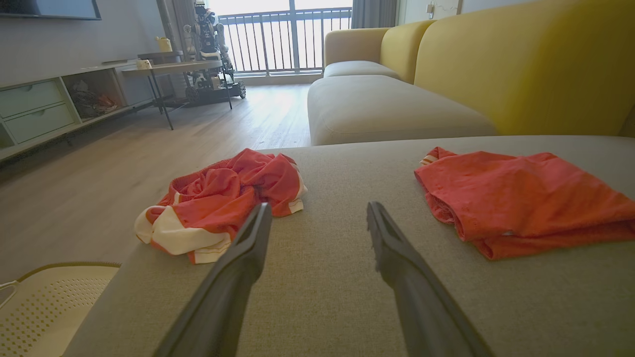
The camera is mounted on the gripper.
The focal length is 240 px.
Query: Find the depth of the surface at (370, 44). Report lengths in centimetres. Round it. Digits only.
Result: 262
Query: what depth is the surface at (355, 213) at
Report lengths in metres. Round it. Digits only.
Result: 0.31
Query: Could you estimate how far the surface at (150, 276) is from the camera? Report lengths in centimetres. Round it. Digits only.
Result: 25
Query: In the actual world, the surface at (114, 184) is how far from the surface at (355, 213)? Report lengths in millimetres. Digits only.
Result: 1431
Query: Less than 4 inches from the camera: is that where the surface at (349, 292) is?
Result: No.
